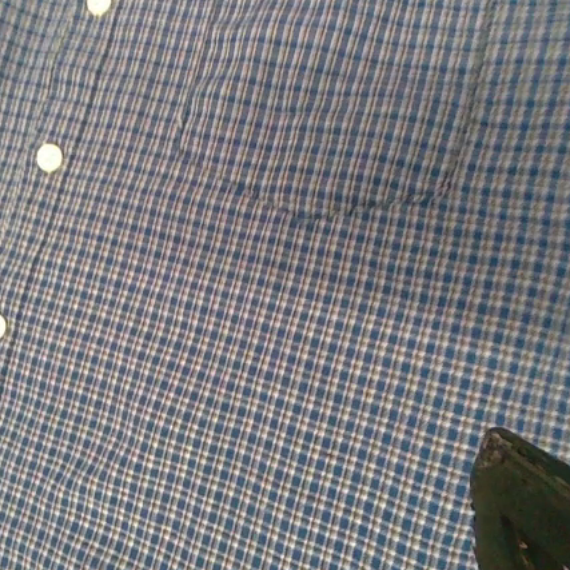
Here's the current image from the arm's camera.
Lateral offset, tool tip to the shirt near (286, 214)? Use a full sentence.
The left-right offset of the shirt near (286, 214) with respect to the end effector is 28 millimeters to the right.

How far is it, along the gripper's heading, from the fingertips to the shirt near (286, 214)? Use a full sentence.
The shirt near (286, 214) lies ahead of the gripper tips, along the gripper axis, by 138 millimeters.

